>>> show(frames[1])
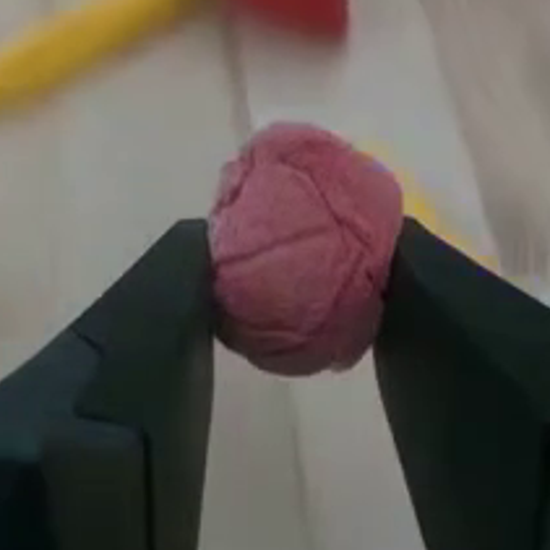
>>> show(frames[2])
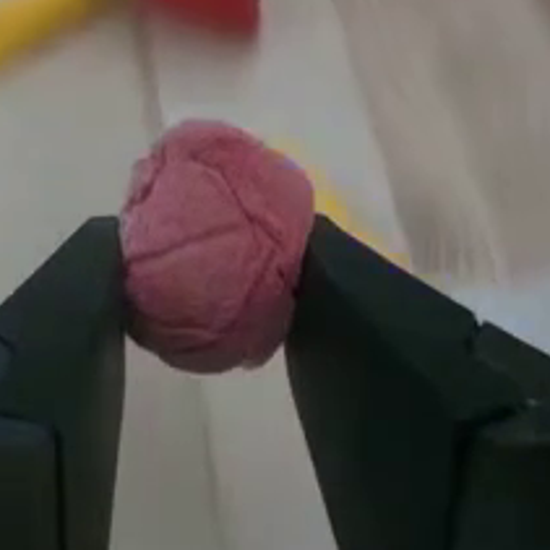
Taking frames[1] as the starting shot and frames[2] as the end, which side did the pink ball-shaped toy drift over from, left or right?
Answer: right
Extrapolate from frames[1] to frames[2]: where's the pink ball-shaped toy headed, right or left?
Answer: left
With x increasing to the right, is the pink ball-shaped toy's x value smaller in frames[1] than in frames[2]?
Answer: no
